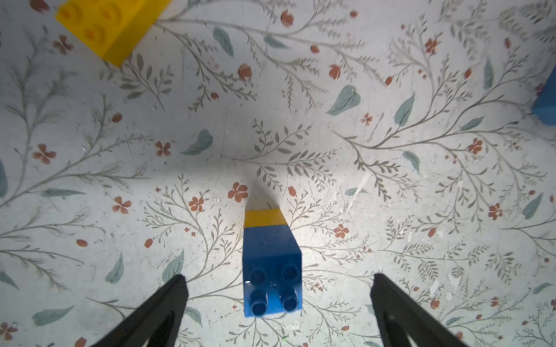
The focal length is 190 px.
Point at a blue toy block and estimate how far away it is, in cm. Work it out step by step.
Position in the image: (273, 294)
Edge pixels: (243, 271), (301, 269)
Apparent size = √((301 − 243)² + (271 − 269)²) = 58 px
True size ≈ 2.9 cm
Depth = focal length × true size / apparent size = 190 × 2.9 / 58 = 9.5 cm
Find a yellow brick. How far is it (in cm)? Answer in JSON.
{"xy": [111, 24], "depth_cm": 12.6}
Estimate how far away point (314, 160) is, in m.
0.177
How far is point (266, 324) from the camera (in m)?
0.189
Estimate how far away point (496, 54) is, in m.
0.191
